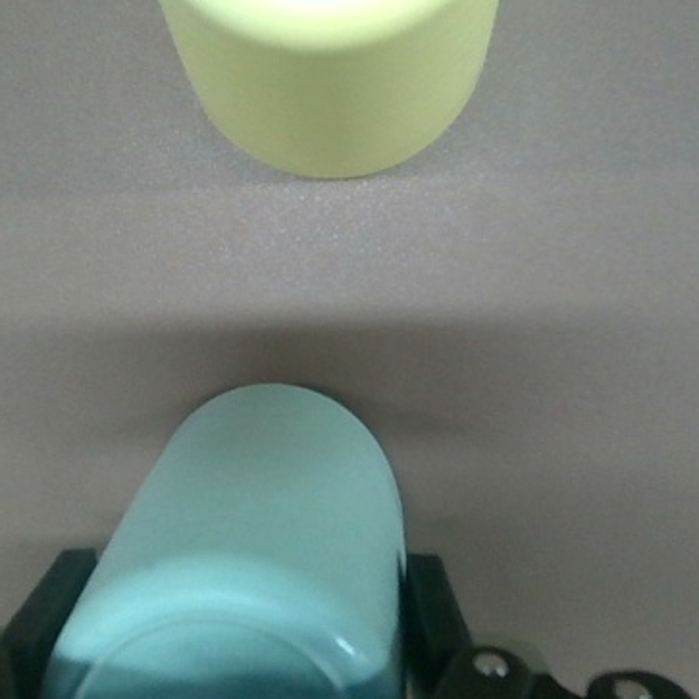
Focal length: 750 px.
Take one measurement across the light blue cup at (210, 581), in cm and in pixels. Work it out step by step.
Actual span: about 5.4 cm
Edges: (91, 581), (399, 581)
Apparent span = 399 - 91 = 308 px
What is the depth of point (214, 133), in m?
0.19
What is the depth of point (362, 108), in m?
0.14
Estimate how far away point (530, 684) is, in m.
0.11
